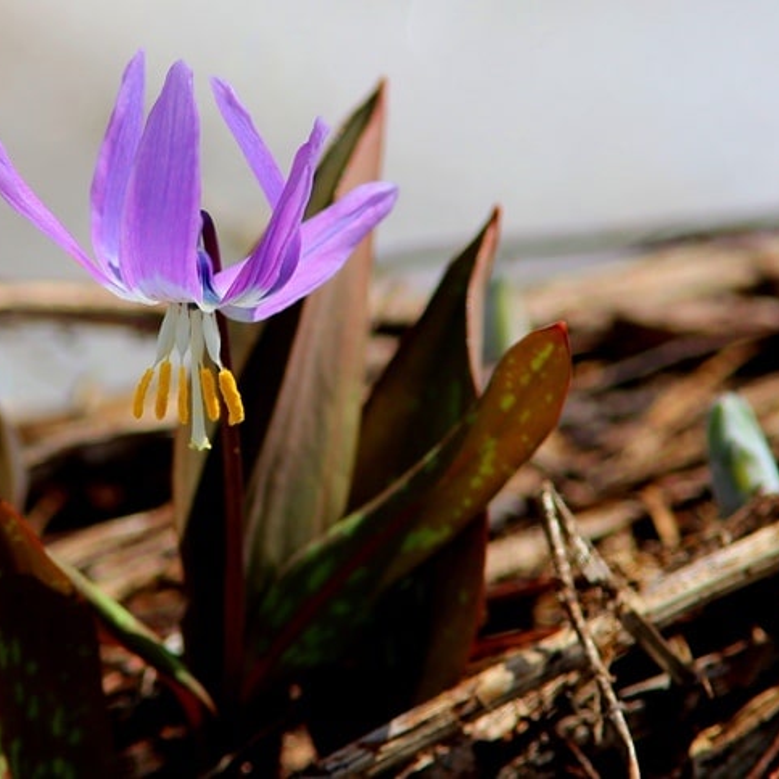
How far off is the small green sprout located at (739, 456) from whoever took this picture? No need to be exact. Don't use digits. thirty-five centimetres
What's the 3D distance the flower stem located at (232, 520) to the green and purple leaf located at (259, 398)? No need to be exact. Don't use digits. four centimetres
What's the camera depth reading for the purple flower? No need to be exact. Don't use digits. twenty-six centimetres
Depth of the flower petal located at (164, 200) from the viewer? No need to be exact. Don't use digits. twenty-six centimetres
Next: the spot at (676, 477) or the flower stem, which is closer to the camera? the flower stem
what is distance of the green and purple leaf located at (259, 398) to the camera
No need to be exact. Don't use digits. thirty-four centimetres
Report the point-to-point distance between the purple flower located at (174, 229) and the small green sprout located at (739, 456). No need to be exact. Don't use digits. thirteen centimetres
